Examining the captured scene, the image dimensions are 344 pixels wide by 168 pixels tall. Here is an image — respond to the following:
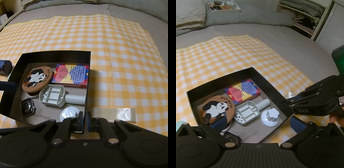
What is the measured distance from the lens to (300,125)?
0.100m

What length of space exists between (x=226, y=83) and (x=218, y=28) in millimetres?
672

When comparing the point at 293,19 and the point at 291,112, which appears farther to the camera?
the point at 293,19

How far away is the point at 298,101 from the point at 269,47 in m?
0.492

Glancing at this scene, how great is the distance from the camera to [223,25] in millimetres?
735

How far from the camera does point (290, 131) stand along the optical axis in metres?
0.235

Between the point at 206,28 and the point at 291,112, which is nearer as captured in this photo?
the point at 291,112

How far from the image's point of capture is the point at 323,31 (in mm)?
974

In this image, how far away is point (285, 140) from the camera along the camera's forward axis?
0.214 metres

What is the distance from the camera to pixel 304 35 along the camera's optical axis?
3.949ft

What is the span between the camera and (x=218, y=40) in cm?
47.2

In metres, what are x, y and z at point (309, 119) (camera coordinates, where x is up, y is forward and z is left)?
(-0.114, 0.279, -0.170)

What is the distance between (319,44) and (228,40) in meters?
1.231

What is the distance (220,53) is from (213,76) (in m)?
0.154

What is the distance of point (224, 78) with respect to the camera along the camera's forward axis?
0.778 ft

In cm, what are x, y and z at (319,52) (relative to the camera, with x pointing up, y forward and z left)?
(35.2, 85.8, -63.2)

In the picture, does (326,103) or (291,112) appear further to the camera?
(291,112)

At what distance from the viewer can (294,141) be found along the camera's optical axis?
60 mm

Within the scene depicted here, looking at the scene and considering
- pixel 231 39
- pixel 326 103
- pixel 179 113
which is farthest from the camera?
pixel 231 39

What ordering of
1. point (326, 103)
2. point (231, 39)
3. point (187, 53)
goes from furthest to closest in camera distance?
point (231, 39) > point (187, 53) > point (326, 103)

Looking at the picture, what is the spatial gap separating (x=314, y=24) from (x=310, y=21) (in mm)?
105

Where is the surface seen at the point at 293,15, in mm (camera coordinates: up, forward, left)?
(1172, 1254, -554)

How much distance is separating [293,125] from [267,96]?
0.158 m
